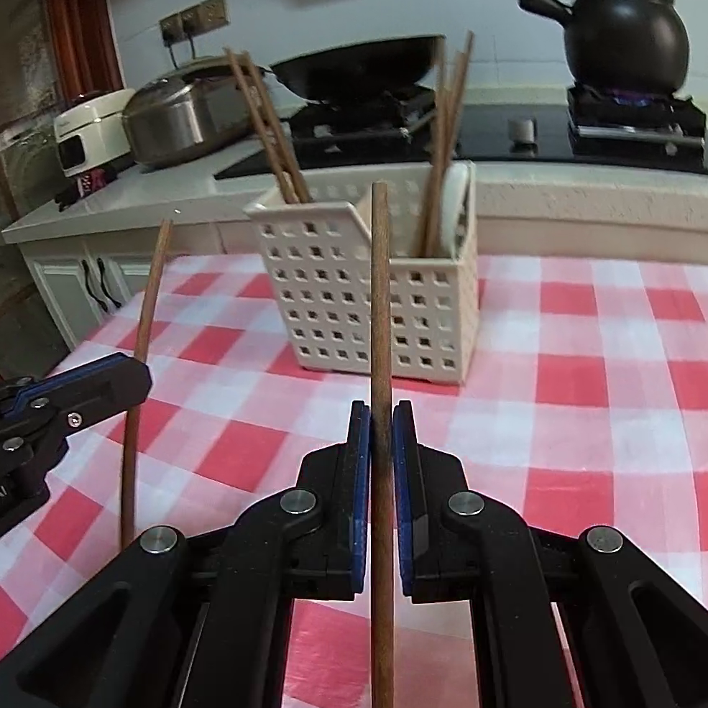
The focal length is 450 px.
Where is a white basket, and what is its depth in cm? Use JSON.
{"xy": [314, 246], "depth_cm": 29.9}
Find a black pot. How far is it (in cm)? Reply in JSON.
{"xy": [626, 39], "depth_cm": 46.7}
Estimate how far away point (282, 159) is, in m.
0.33
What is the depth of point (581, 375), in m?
0.32
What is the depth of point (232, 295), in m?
0.51
